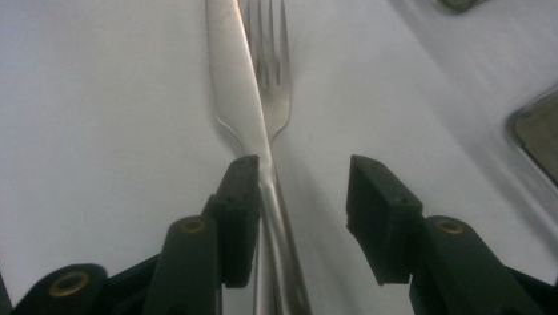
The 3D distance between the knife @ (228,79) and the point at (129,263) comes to 10 cm.
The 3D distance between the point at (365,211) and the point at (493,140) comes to 10 cm.
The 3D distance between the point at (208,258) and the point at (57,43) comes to 17 cm.
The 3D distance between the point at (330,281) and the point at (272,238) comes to 4 cm.
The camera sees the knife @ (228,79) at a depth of 13 cm.
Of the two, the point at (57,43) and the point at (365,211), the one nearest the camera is the point at (365,211).
